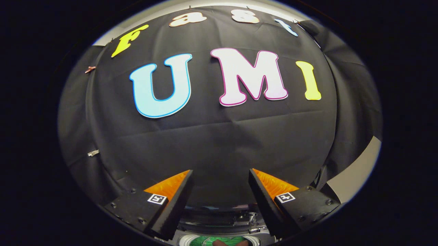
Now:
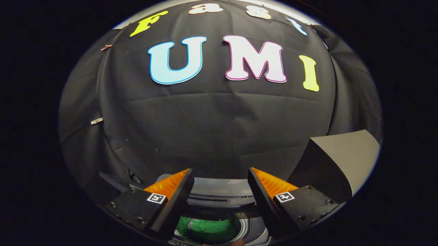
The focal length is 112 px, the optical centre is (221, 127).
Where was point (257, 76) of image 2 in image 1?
[256, 97]
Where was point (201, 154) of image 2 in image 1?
[205, 186]
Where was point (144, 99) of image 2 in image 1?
[135, 134]
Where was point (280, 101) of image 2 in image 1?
[283, 121]
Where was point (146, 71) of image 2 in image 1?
[131, 103]
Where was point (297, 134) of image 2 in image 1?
[303, 150]
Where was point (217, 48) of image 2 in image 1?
[206, 67]
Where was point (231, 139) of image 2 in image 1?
[235, 169]
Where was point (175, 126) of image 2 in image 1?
[172, 161]
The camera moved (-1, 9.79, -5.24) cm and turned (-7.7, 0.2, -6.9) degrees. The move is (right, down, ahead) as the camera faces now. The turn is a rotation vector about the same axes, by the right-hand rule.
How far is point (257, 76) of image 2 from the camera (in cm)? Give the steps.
In image 1: (256, 97)
Lens distortion: too large to triangulate
Depth by eye ≈ 48.2 cm
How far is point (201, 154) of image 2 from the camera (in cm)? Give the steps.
In image 1: (205, 186)
Lens distortion: too large to triangulate
Depth by eye ≈ 61.0 cm
